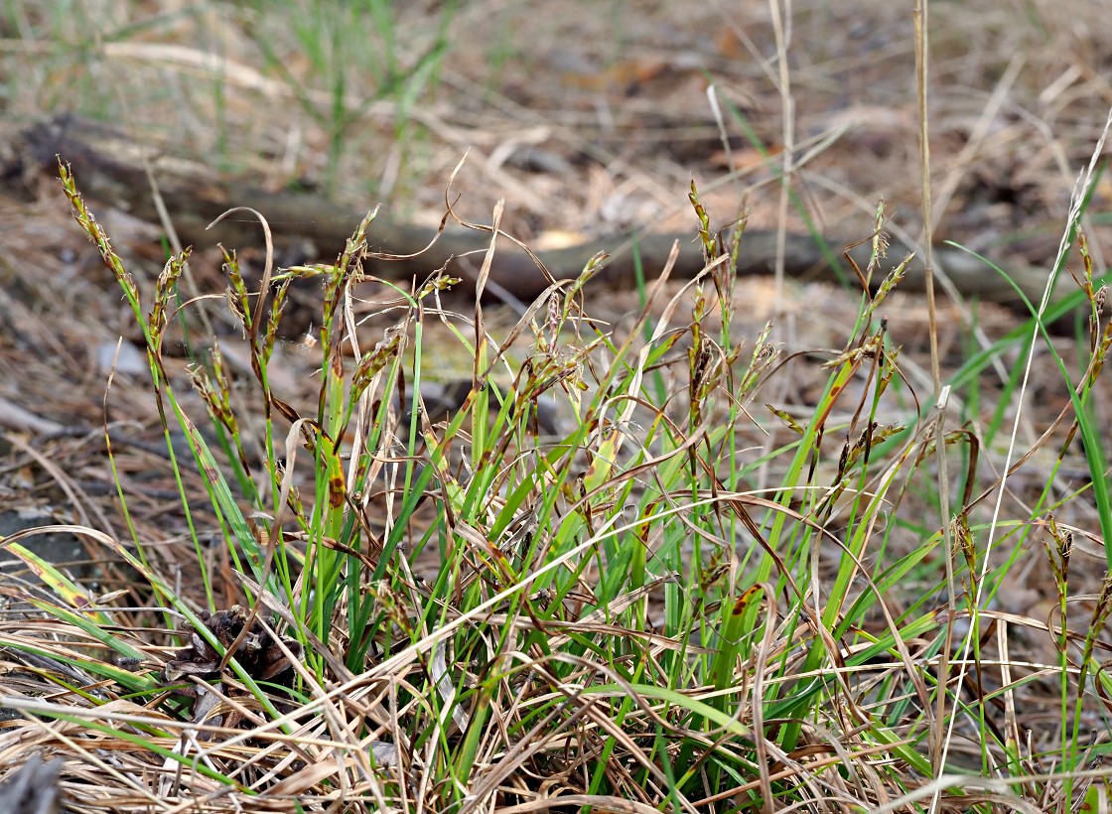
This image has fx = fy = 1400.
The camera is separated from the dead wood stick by 71 cm.
